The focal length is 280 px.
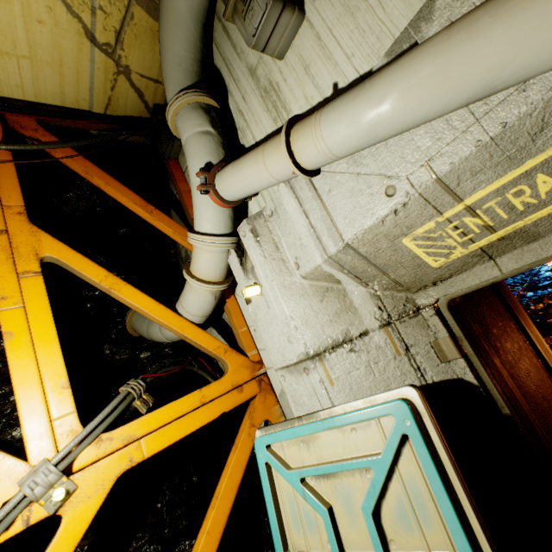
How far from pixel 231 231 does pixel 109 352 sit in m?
3.23

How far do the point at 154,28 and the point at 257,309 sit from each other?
13.2 ft

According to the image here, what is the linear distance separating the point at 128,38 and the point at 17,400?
4.49 m

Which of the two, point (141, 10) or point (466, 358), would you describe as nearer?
point (466, 358)

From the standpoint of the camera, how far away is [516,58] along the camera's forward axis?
110 centimetres

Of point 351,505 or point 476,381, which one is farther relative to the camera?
point 476,381

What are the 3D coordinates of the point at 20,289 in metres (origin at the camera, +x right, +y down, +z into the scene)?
(-2.68, 0.14, 2.89)

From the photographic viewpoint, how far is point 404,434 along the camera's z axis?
1925 millimetres

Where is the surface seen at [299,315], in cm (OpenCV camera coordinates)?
(23, 38, 268)

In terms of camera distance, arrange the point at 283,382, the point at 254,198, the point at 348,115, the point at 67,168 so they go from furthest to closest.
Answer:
the point at 67,168
the point at 254,198
the point at 283,382
the point at 348,115

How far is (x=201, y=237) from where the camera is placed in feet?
10.2

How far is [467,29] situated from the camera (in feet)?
3.81

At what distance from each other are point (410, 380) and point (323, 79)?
271 centimetres

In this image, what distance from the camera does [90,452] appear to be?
8.63 feet

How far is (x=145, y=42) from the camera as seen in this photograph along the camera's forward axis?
3.82 m

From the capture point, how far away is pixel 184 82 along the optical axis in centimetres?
312

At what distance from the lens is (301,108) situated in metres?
2.65

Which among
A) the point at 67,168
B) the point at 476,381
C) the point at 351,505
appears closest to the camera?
the point at 351,505

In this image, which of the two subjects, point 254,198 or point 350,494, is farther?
point 254,198

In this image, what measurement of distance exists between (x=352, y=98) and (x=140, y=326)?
446 centimetres

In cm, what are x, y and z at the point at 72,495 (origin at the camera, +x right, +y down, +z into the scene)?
(-180, 195, 245)

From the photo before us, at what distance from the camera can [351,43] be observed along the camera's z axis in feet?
7.14

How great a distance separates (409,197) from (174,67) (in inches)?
118
